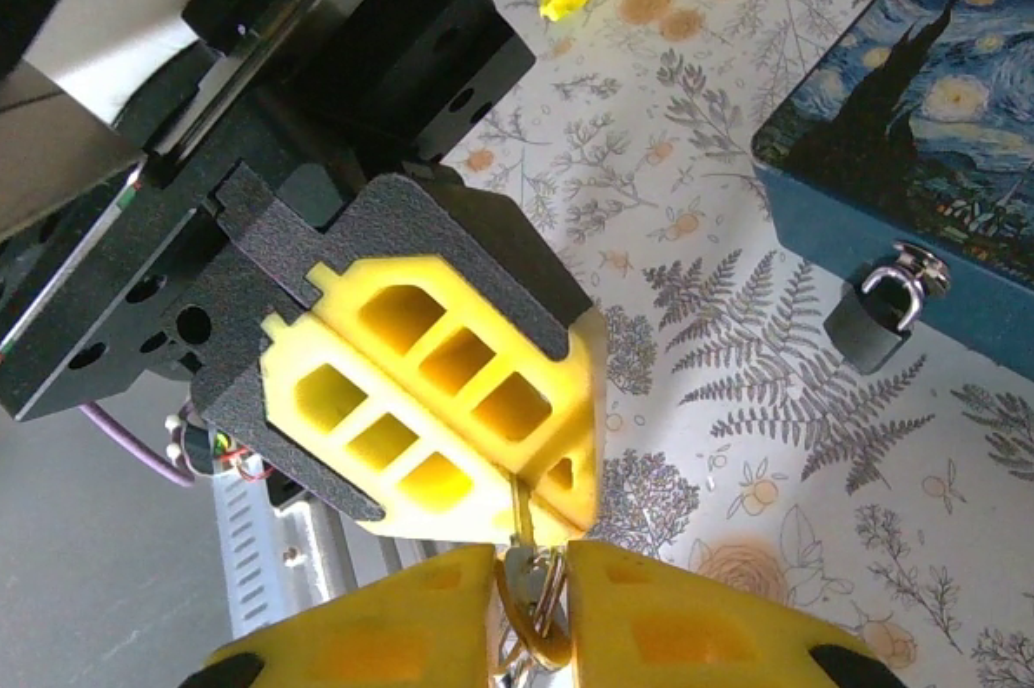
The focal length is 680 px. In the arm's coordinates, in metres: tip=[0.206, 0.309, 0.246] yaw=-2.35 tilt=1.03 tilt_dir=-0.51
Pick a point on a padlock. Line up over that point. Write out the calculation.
Padlock: pixel (871, 318)
Where the gripper would land: (539, 576)
Offset right in the image ≈ 0.074 m
Offset up in the image ≈ 0.128 m
Image right, in the arm's axes = (cos(yaw), sin(yaw)) = (cos(-2.35), sin(-2.35)) = (-0.703, -0.711)
Image up, in the arm's axes = (-sin(yaw), cos(yaw)) = (0.711, -0.703)
Move = offset right × image right + offset up × image up = 0.074 × (-0.703, -0.711) + 0.128 × (0.711, -0.703) = (0.039, -0.143) m
New position = tip + move = (0.206, 0.309) + (0.039, -0.143) = (0.245, 0.166) m
Distance to move = √(0.039² + (-0.143)²) = 0.148 m
Already lined up (within 0.02 m)? 0.148 ≥ 0.02, so no
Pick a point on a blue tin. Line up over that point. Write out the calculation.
Blue tin: pixel (954, 108)
Where the gripper would land: (539, 576)
Offset right in the image ≈ 0.121 m
Offset up in the image ≈ 0.187 m
Image right, in the arm's axes = (cos(yaw), sin(yaw)) = (cos(-2.35), sin(-2.35)) = (-0.703, -0.711)
Image up, in the arm's axes = (-sin(yaw), cos(yaw)) = (0.711, -0.703)
Move = offset right × image right + offset up × image up = 0.121 × (-0.703, -0.711) + 0.187 × (0.711, -0.703) = (0.048, -0.217) m
New position = tip + move = (0.206, 0.309) + (0.048, -0.217) = (0.254, 0.092) m
Distance to move = √(0.048² + (-0.217)²) = 0.222 m
Already lined up (within 0.02 m)? 0.222 ≥ 0.02, so no
